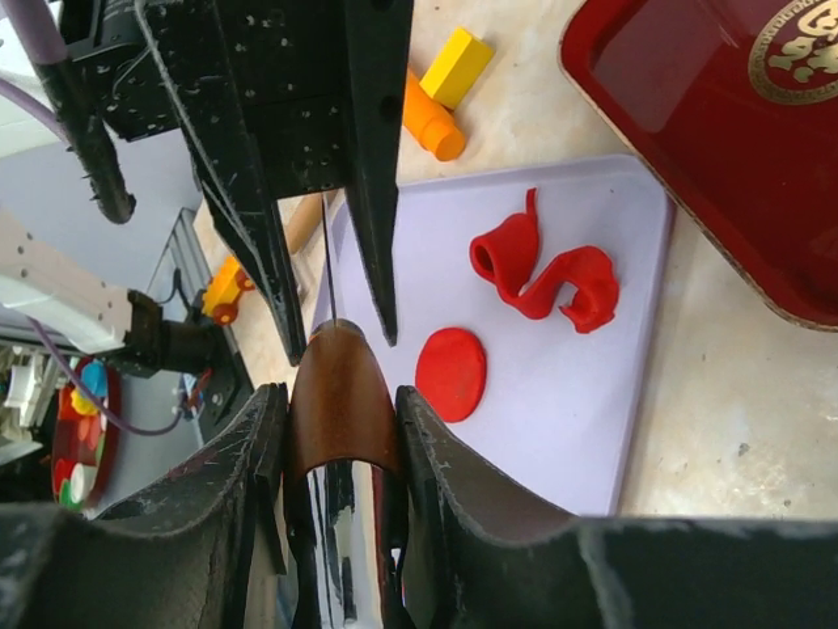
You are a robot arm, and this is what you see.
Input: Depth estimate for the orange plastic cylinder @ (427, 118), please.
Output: Around 42 cm.
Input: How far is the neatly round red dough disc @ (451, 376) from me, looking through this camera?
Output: Roughly 39 cm.
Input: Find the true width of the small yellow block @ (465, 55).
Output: 3 cm or so.
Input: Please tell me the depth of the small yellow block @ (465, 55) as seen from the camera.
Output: 41 cm.
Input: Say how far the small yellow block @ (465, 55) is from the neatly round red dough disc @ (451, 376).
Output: Around 23 cm, point to point.
